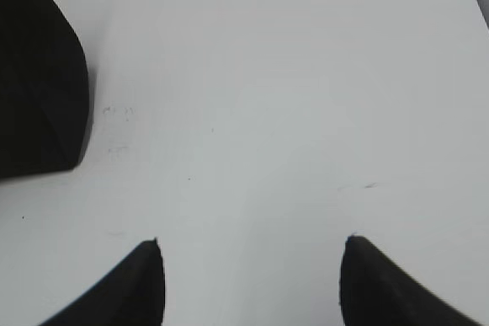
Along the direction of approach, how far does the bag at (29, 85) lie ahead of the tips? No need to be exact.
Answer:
24 cm in the pointing direction.
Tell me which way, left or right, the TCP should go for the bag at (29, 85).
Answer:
Hmm, left.
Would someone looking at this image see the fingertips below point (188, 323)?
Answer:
No.
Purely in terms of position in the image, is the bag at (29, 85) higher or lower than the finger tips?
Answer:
The bag at (29, 85) is higher in the image.
